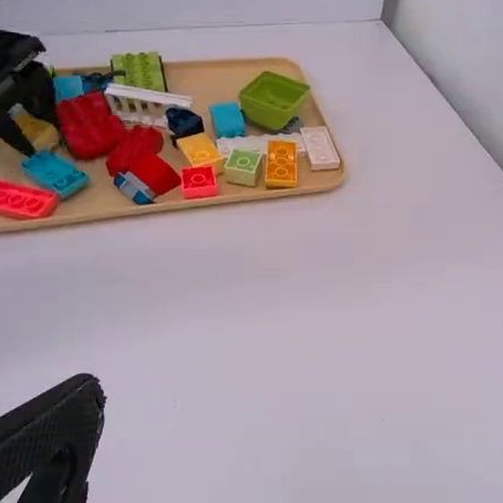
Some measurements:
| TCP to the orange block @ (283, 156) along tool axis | 39.6 centimeters |
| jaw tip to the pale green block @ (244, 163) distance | 39.5 centimeters |
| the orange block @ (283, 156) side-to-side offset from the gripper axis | left: 4.0 centimeters |
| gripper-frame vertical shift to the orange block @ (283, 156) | down: 6.5 centimeters |
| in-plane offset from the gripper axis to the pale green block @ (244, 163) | left: 8.0 centimeters, down: 6.8 centimeters |
